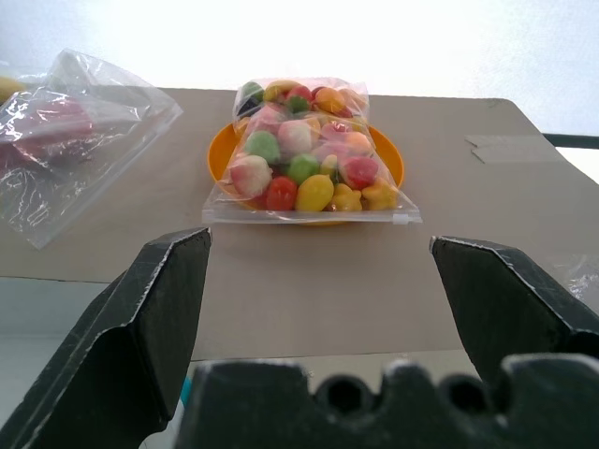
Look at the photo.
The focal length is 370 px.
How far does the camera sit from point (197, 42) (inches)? 24.0 inches
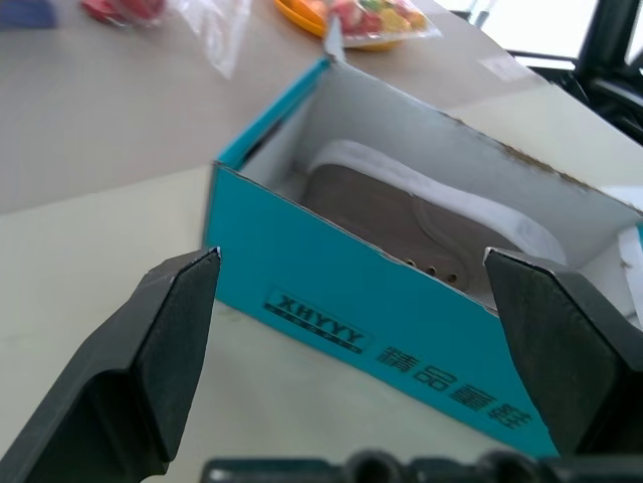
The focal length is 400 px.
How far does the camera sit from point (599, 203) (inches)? 9.8 inches
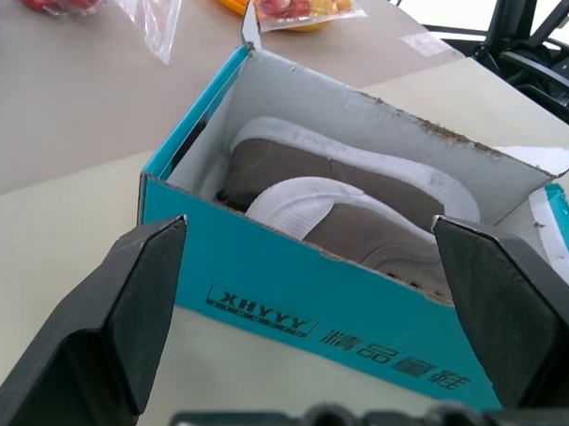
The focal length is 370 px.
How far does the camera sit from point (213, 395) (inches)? 6.7 inches
